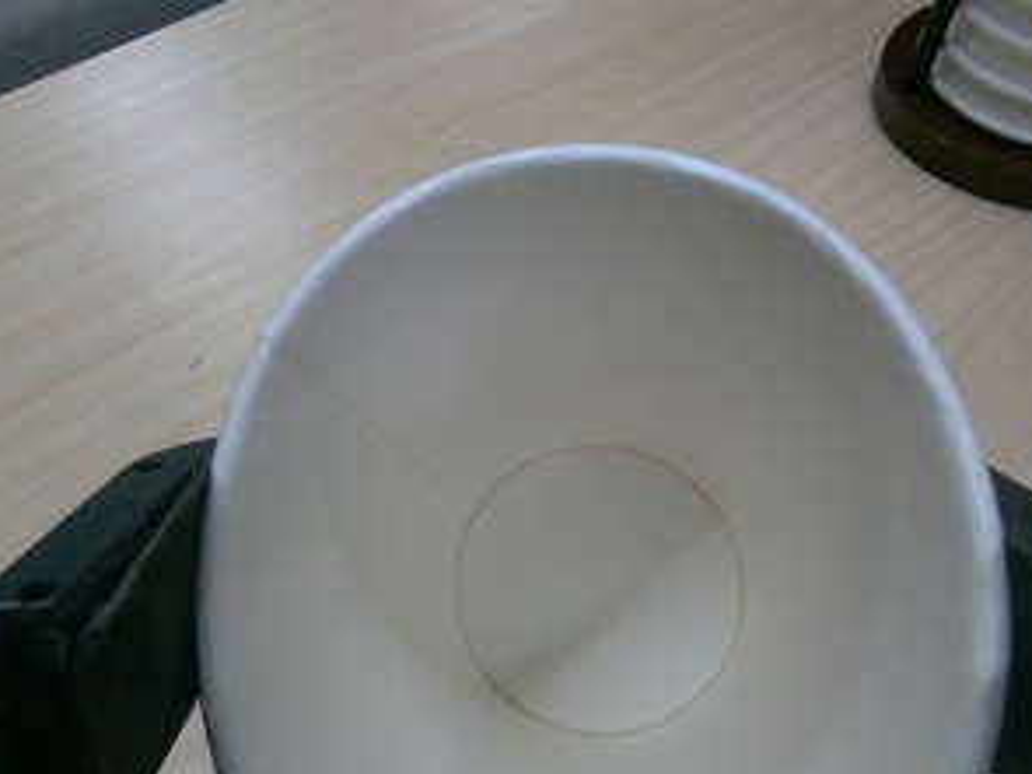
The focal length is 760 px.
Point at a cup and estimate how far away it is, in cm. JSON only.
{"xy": [599, 527], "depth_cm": 11.9}
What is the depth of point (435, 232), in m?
0.087
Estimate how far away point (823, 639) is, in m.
0.088
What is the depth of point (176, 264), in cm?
25.7
